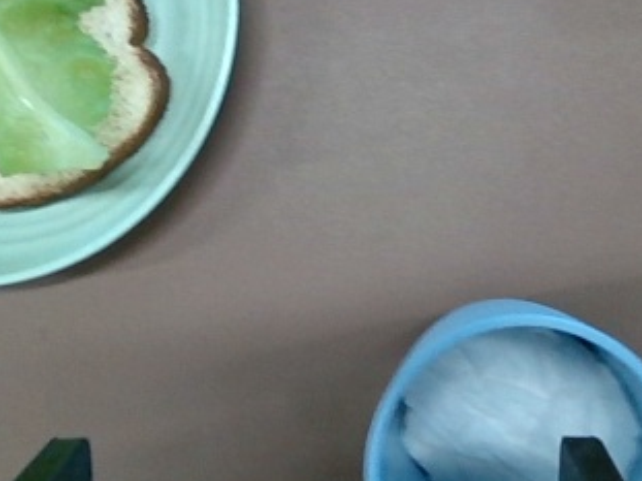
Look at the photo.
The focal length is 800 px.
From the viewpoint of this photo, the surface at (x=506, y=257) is 0.296 m away.
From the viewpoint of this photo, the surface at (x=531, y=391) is 0.253 m away.
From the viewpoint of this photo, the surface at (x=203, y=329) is 0.313 m away.
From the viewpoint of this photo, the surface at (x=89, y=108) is 0.277 m away.
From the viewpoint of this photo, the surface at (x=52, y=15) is 0.286 m away.
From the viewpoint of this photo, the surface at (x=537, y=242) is 0.294 m away.
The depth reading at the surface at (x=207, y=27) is 0.298 m.
